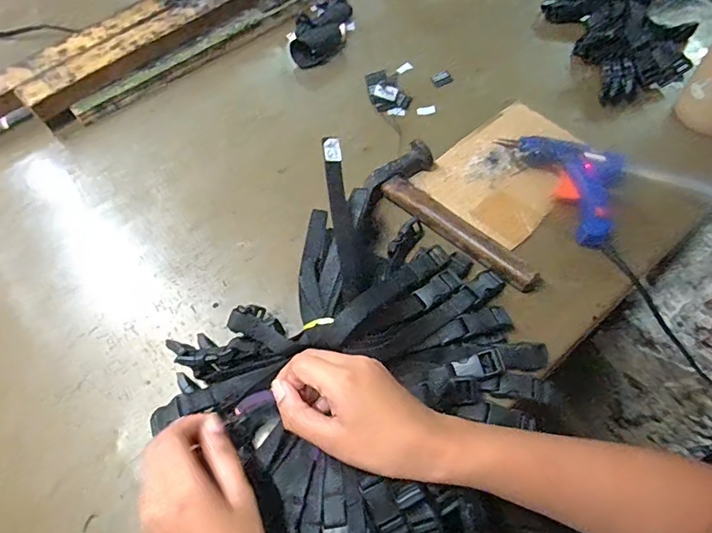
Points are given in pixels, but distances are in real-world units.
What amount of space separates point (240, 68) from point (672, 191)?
502 millimetres

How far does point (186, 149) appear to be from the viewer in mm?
536

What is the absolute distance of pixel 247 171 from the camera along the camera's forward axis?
0.524 m

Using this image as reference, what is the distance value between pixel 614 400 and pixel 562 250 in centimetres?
36.3

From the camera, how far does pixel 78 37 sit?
585mm

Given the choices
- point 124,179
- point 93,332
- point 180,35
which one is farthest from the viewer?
point 180,35

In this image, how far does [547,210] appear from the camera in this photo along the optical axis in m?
0.466

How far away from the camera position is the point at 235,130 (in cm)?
55.3

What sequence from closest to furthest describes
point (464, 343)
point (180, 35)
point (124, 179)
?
point (464, 343)
point (124, 179)
point (180, 35)

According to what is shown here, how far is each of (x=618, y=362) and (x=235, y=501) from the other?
542 millimetres

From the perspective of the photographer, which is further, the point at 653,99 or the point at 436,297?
the point at 653,99

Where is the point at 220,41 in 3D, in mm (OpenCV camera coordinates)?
(-169, -281, 622)

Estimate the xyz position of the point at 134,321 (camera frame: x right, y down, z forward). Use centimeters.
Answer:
(-20.0, 5.1, 44.1)

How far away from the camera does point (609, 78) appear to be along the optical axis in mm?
536

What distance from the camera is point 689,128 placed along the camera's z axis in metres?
0.520

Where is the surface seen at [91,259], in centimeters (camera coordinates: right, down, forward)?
(-25.8, -0.5, 48.1)

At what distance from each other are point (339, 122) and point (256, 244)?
0.181 metres

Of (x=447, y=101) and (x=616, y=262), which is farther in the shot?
(x=447, y=101)

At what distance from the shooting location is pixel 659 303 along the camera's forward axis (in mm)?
527

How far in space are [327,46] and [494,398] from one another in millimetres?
467

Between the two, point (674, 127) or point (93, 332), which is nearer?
point (93, 332)

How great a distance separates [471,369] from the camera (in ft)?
1.249

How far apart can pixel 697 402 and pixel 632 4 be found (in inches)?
18.97
